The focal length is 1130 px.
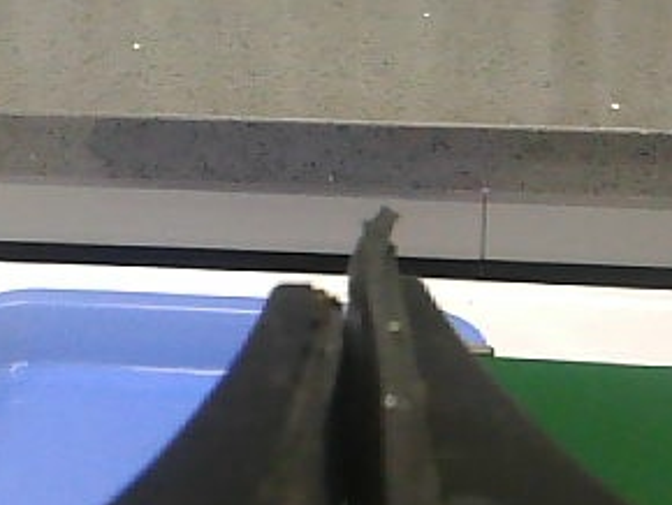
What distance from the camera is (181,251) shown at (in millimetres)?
663

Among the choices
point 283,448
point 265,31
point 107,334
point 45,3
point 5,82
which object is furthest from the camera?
point 45,3

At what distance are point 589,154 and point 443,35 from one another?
0.168 meters

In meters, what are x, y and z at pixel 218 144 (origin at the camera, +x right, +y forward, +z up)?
(-0.064, 0.622, 0.059)

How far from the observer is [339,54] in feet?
2.293

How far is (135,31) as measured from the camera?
2.440 ft

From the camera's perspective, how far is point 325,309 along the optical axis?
111 mm

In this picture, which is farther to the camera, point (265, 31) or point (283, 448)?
point (265, 31)

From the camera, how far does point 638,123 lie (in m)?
0.593

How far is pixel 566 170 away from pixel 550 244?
47 millimetres

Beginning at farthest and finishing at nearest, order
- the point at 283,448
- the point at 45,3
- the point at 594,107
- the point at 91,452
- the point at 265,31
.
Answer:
the point at 45,3 → the point at 265,31 → the point at 594,107 → the point at 91,452 → the point at 283,448

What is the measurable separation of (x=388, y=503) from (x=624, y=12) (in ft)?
2.374

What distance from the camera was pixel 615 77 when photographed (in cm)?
65.3

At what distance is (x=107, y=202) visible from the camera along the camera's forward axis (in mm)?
652

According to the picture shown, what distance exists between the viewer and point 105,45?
2.354 feet

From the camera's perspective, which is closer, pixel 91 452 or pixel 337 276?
pixel 91 452

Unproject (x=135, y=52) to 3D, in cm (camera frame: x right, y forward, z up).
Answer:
(-12.7, 70.8, 12.6)

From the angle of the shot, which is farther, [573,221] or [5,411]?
[573,221]

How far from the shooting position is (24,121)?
0.628 meters

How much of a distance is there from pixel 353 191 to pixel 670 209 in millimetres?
170

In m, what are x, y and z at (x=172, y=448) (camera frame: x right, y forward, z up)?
(-0.012, 0.087, -0.014)

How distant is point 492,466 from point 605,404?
1.263 ft

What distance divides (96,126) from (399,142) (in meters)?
0.168
